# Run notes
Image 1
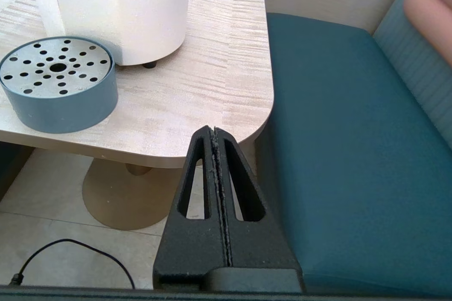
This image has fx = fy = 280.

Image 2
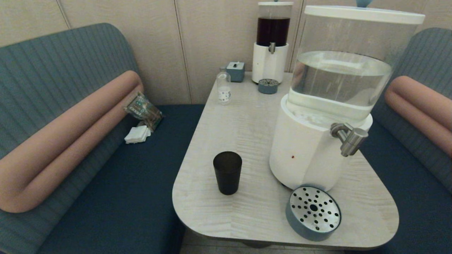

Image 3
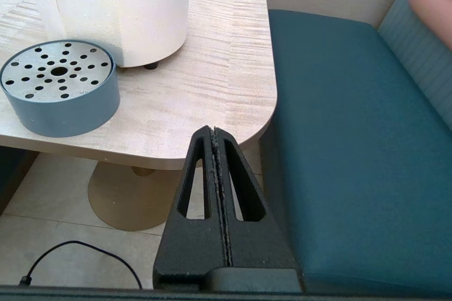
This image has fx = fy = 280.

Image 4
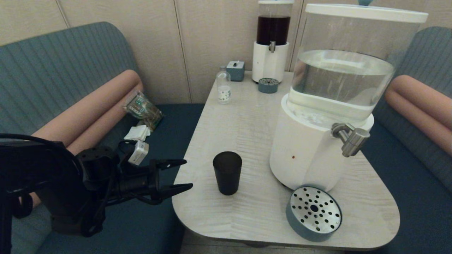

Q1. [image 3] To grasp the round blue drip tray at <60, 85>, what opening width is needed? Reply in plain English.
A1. Probably around 0.11 m.

